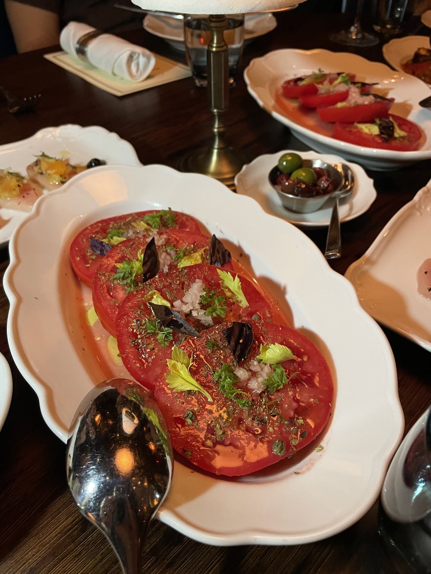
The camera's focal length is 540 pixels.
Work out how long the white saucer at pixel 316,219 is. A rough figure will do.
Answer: Around 5in, longest side.
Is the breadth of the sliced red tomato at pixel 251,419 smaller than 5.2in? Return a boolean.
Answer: true
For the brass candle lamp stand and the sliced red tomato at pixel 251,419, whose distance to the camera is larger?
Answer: That's the brass candle lamp stand.
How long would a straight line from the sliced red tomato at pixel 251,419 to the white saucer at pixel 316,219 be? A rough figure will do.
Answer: Around 9in, point to point.
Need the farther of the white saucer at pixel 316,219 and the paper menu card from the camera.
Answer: The paper menu card is farther.
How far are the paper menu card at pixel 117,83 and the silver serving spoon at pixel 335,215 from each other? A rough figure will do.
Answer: Around 16in, point to point.
